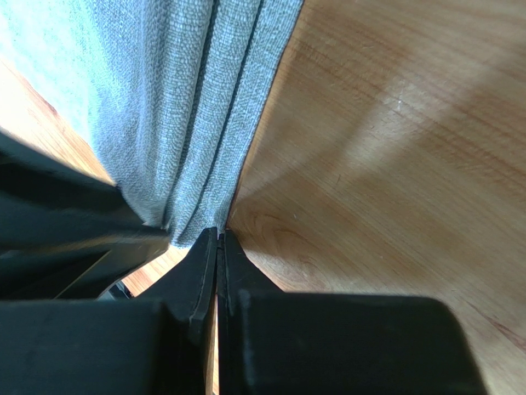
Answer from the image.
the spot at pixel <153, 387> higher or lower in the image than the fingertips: Lower.
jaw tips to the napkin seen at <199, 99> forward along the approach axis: 2 centimeters.
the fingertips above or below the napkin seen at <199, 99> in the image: Below.
